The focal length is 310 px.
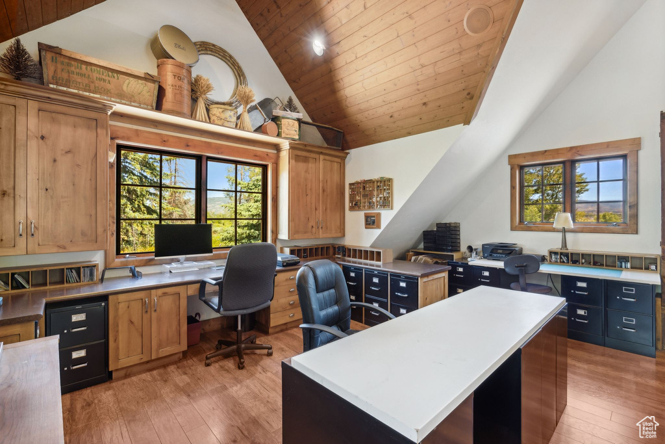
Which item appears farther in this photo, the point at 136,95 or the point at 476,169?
the point at 476,169

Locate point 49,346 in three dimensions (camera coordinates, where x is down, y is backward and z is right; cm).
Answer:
(57, -141, -130)

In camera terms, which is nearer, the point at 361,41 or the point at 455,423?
the point at 455,423

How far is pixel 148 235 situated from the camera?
11.0ft

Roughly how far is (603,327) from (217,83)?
5098 millimetres

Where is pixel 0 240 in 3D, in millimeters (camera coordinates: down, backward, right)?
(139, -2275, -2453)

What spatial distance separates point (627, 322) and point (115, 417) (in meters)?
4.67

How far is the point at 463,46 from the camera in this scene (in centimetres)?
276

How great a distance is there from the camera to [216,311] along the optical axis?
9.14 ft

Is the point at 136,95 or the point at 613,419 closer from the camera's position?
the point at 613,419

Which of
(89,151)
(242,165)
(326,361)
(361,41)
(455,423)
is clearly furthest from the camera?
(242,165)

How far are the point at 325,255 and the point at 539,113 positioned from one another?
3.55m

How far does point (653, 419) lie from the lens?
7.00ft

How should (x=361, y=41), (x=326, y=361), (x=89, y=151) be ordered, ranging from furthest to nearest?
(x=361, y=41) > (x=89, y=151) > (x=326, y=361)

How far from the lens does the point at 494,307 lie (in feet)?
6.45

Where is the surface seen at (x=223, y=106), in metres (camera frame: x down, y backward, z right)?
(-1.28, -3.41, -1.21)

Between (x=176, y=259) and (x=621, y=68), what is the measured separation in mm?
5583

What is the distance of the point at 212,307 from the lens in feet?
9.42

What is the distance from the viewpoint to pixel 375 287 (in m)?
3.92

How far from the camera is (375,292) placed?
12.9 ft

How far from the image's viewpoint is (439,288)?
385 centimetres

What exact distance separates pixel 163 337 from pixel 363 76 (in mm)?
3389

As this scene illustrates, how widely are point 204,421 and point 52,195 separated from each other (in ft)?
6.93
